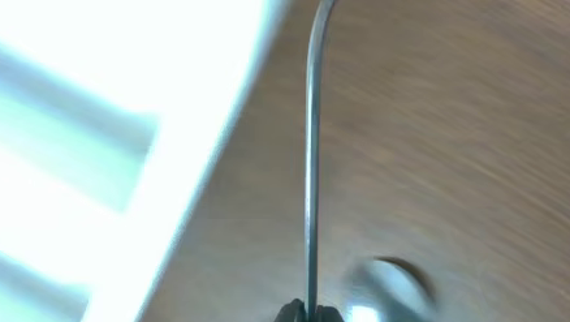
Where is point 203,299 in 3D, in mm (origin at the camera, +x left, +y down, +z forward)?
(44, 75, 230)

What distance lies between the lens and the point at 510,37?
19.3 centimetres

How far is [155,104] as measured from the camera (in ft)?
0.718

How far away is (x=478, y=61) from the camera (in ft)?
0.644

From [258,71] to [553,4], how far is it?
14.2 cm

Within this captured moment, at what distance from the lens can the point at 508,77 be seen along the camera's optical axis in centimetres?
19.5

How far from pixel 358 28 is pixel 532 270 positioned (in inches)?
5.87

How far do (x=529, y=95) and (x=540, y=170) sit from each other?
1.44 inches

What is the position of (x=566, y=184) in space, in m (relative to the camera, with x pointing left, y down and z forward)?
(-0.137, 0.011, 0.197)

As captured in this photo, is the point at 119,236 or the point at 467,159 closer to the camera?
the point at 467,159

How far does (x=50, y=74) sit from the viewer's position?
224mm

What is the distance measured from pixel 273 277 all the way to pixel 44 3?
0.182 m

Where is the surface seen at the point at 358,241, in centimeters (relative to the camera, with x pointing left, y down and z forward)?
(-3.8, 4.2, 21.5)

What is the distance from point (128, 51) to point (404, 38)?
13.7 cm

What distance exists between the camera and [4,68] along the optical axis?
227 mm

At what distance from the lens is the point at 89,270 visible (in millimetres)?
236

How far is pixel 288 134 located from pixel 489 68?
4.01 inches

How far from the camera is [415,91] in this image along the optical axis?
0.202 m

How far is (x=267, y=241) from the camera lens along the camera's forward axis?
22.2 cm

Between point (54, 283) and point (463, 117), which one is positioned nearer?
point (463, 117)

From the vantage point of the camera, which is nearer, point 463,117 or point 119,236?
point 463,117
